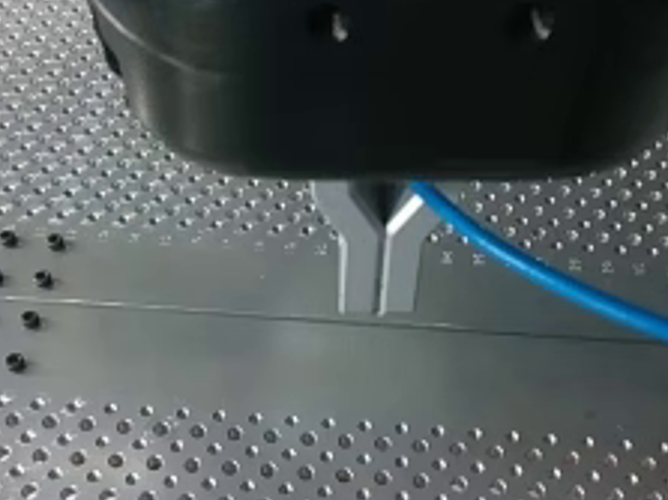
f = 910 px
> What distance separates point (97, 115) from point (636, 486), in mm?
430
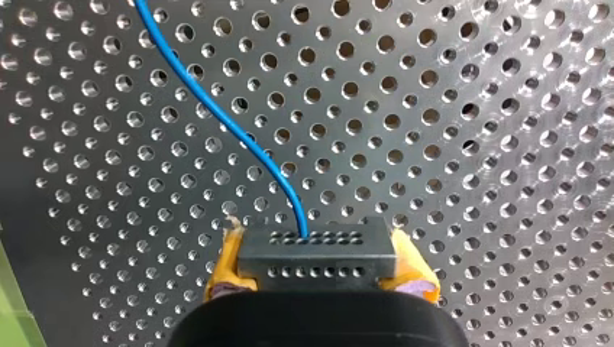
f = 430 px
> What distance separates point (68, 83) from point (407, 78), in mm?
182
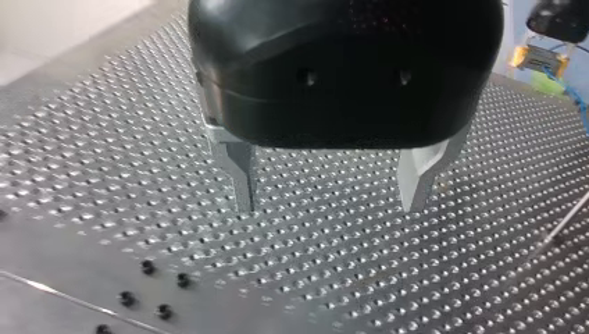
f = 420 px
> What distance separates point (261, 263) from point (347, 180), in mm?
163
